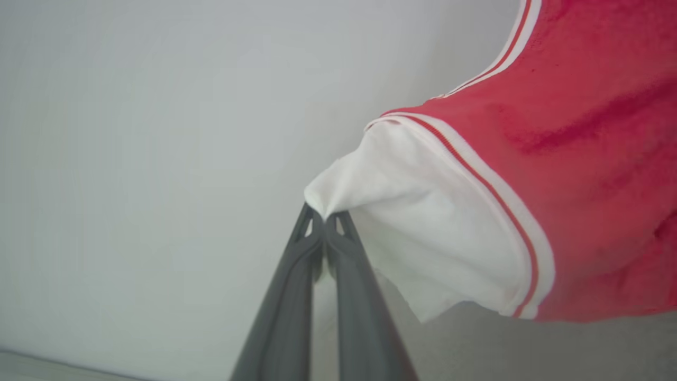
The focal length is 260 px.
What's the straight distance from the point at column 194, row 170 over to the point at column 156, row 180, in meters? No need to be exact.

around 0.05m

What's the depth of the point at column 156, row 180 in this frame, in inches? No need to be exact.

around 13in

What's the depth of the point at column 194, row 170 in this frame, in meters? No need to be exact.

around 0.35m

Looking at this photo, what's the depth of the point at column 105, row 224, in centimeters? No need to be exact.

around 34cm

